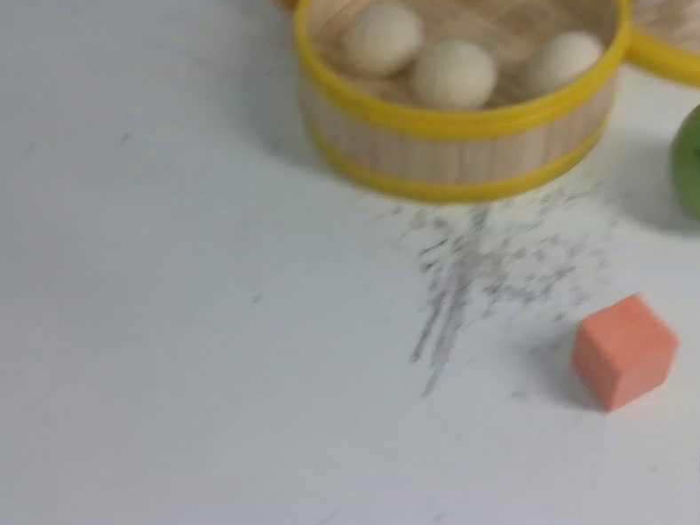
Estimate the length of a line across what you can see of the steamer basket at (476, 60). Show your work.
Real size: about 20.0 cm
Edge pixels: (301, 71), (622, 52)
Apparent size = sqrt((622 - 301)^2 + (71 - 52)^2) = 322 px
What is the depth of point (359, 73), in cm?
54.5
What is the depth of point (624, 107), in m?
0.567
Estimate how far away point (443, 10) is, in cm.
60.6
